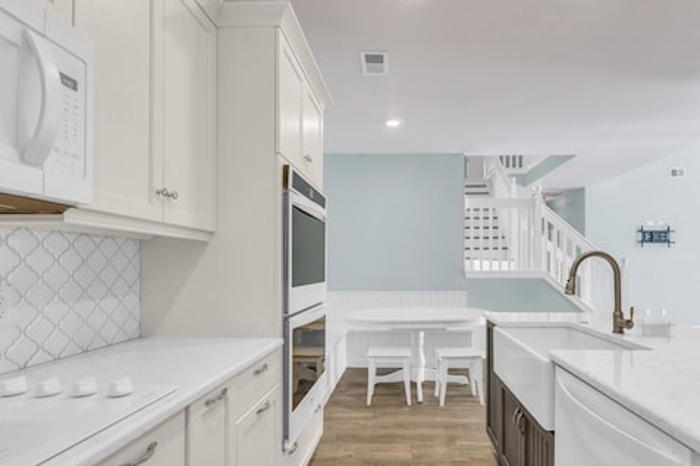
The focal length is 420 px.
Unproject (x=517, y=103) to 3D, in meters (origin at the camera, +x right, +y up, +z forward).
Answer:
(1.44, 1.10, 3.54)

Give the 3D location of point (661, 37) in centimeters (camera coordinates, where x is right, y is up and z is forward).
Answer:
(191, 120, 248)

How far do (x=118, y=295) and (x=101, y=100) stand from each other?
2.89ft

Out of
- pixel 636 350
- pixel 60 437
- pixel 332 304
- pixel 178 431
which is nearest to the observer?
pixel 60 437

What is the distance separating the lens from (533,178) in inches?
276

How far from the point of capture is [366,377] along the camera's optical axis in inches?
176

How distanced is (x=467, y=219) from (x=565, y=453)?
4.54 metres

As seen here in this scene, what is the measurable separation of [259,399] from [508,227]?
4.61m

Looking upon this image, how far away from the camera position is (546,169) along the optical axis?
20.4 feet

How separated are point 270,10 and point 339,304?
365 cm

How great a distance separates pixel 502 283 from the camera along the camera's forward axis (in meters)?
5.04

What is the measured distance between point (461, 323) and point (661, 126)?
9.49 ft

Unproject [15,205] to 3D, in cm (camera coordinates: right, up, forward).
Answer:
(-74, 6, 103)

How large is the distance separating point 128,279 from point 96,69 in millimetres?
948

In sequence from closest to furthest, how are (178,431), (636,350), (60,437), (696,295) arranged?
(60,437)
(178,431)
(636,350)
(696,295)

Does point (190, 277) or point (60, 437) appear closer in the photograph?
point (60, 437)

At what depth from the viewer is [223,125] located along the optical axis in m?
1.98

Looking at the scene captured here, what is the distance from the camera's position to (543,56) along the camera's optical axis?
2.75 metres

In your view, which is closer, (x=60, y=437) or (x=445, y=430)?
(x=60, y=437)

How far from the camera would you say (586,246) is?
5.27 meters

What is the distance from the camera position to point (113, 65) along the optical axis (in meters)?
1.36

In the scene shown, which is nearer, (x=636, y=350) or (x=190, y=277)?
(x=636, y=350)

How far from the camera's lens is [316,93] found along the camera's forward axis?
2.70 meters
